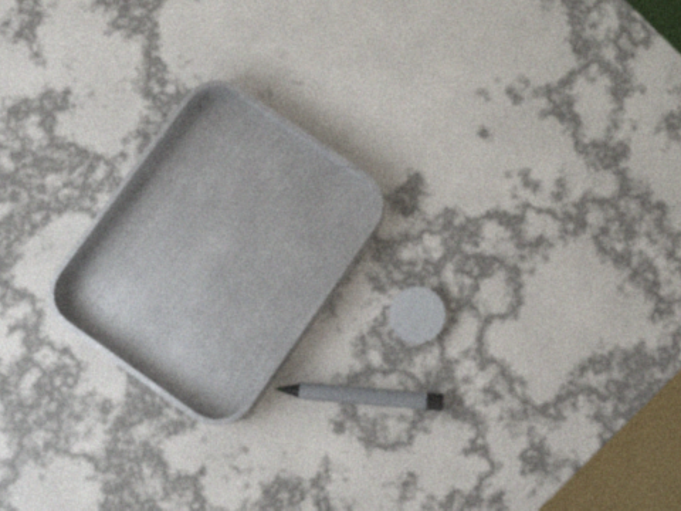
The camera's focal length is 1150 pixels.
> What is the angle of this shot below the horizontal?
81 degrees.
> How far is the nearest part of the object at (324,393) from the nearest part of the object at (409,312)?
4 centimetres.
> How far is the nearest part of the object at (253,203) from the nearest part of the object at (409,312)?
4 centimetres.
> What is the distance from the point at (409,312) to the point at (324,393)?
10 centimetres.
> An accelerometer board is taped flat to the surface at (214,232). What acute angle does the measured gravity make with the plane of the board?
90 degrees.
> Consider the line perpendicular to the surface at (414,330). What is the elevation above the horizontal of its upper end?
90 degrees.
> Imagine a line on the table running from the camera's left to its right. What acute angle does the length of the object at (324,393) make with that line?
5 degrees.
